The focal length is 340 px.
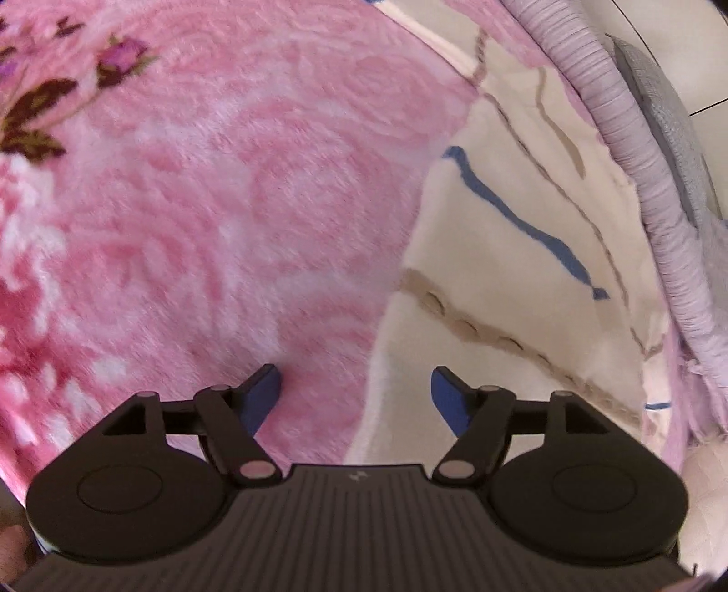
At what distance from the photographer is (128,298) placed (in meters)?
0.134

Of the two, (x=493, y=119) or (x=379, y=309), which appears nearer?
(x=379, y=309)

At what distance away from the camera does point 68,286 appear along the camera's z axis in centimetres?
11.7

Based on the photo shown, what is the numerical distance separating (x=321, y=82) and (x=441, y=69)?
0.157 metres

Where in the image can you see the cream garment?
[510,283]

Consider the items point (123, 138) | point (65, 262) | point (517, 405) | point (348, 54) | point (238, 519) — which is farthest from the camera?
point (348, 54)

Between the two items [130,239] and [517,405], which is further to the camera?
[130,239]

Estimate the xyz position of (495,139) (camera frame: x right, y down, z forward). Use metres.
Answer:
(0.135, -0.147, 0.289)

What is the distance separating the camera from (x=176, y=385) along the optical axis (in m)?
0.140

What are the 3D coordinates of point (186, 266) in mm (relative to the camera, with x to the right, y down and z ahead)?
(-84, -12, 151)

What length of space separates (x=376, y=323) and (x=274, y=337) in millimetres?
60

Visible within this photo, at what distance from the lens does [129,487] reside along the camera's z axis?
46 millimetres

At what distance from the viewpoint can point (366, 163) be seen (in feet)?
0.714

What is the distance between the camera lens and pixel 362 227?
8.15 inches

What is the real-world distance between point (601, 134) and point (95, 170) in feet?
2.476

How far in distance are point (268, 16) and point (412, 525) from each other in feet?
1.006

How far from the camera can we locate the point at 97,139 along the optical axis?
129mm

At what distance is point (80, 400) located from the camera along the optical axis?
0.374 ft
